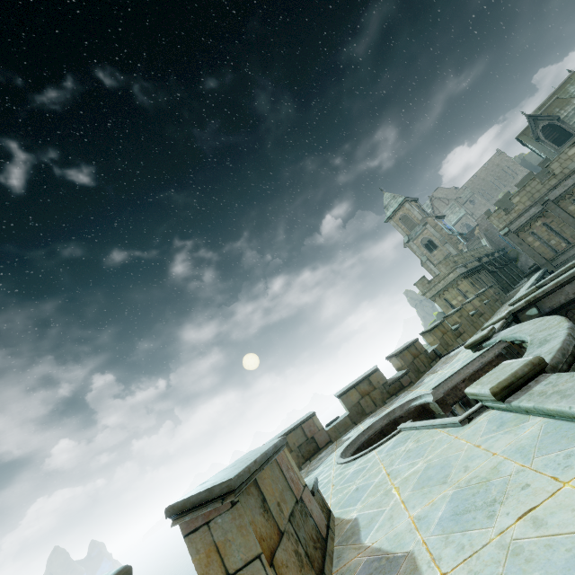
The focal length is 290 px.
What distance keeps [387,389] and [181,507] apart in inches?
460

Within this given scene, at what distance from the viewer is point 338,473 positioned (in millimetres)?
7090

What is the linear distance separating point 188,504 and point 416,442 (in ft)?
15.1

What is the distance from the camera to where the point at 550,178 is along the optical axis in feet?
72.5

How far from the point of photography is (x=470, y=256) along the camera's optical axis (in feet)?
104

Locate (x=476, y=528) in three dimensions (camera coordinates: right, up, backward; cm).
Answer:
(163, -208, -248)

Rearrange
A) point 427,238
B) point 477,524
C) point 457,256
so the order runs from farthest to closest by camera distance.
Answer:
point 427,238, point 457,256, point 477,524

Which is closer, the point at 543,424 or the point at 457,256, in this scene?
the point at 543,424

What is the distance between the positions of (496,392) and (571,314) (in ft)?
36.1

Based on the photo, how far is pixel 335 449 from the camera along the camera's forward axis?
1039 centimetres

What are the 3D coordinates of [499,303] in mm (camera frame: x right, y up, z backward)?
(17599, -1302, -23812)

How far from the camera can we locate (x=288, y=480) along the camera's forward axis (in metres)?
3.84

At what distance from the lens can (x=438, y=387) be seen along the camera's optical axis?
8.62 meters

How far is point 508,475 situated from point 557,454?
1.57 ft

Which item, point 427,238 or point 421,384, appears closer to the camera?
point 421,384

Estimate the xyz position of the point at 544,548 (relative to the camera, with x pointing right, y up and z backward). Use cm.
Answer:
(172, -175, -193)

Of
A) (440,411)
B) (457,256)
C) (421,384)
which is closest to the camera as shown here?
(440,411)

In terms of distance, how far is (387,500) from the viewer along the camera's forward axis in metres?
4.05

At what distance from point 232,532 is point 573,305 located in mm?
14704

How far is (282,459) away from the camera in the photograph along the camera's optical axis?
13.5 ft

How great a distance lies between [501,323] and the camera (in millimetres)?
11211

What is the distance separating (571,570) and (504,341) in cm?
850

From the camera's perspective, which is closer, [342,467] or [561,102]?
[342,467]
